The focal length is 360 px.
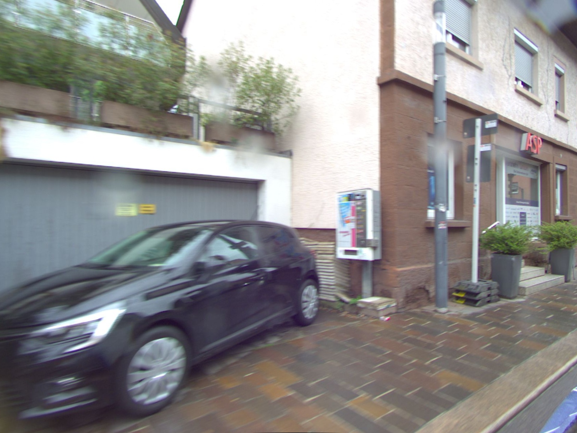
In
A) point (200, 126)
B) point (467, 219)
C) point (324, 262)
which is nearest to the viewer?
point (324, 262)

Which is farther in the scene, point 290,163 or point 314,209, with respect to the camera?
point 290,163

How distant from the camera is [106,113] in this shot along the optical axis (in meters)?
5.51

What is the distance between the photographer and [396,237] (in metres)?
5.41

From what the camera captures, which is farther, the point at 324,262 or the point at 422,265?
the point at 324,262

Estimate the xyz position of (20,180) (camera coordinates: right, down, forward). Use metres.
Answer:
(-3.64, -0.48, 4.95)

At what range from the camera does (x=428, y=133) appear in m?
6.15

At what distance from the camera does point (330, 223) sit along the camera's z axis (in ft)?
21.5

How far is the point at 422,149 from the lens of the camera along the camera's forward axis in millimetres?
5814

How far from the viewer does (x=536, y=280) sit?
6890mm

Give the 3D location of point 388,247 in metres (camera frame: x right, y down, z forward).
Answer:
(1.56, 0.46, 5.51)

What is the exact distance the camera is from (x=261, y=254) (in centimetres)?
410

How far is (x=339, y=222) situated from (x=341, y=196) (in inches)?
15.8

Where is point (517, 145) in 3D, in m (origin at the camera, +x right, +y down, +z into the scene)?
(5.24, -1.56, 8.03)

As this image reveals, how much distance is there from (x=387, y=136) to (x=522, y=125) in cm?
468

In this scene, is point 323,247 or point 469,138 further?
point 469,138

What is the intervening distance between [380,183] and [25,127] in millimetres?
5010

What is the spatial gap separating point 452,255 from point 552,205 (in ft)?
18.0

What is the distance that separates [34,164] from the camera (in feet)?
16.5

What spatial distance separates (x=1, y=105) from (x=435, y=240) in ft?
20.8

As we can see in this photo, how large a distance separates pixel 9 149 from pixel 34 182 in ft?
1.68

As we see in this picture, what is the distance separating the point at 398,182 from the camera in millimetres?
5411

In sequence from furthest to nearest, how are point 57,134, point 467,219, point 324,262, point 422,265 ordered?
point 467,219 > point 324,262 > point 422,265 > point 57,134
